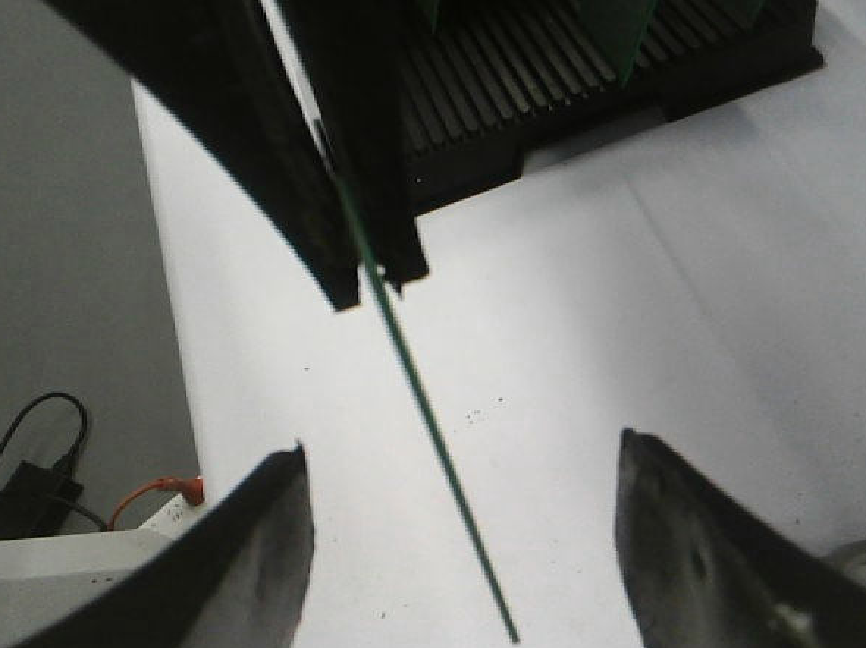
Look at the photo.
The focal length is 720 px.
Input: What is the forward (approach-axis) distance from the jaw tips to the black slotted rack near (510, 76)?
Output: 29.8 centimetres
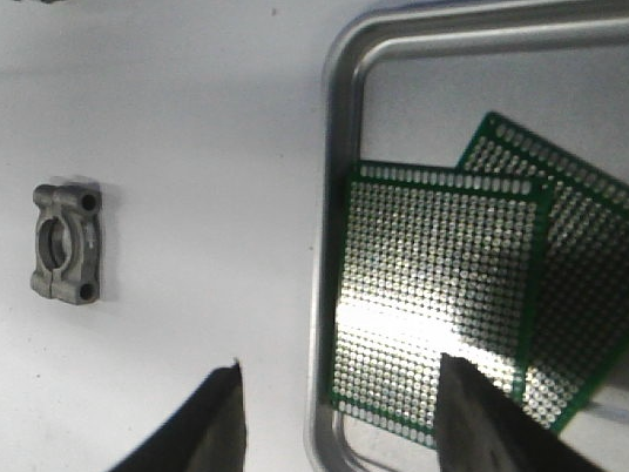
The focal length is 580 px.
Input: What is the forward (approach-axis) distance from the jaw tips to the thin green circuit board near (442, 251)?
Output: 5.2 centimetres
